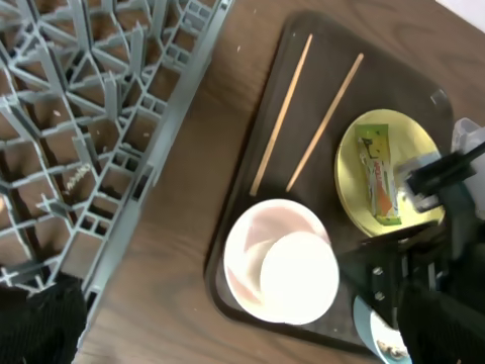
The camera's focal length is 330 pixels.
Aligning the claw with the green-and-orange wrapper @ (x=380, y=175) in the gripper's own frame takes 18.4 centimetres right and 10.6 centimetres down.
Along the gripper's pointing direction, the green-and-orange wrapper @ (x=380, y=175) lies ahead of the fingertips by 31.6 centimetres.
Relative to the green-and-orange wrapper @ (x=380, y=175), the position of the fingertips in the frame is lower.
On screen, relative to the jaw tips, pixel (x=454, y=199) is higher.
